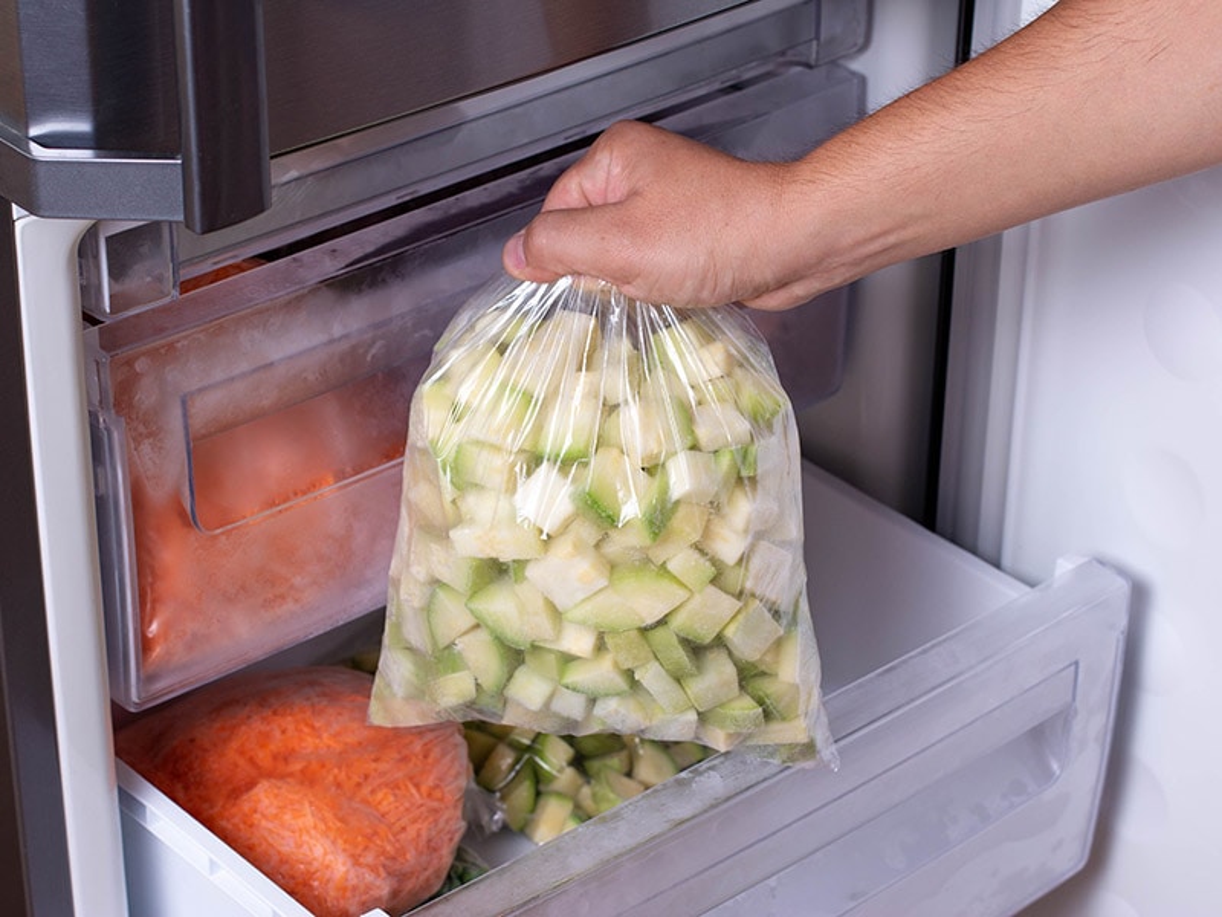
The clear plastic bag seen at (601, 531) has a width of 0.192 m.
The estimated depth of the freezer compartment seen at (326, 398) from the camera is 1.235 m.
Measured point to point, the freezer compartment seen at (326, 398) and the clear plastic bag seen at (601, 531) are 0.156 m apart.
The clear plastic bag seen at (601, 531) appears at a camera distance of 1.164 m.
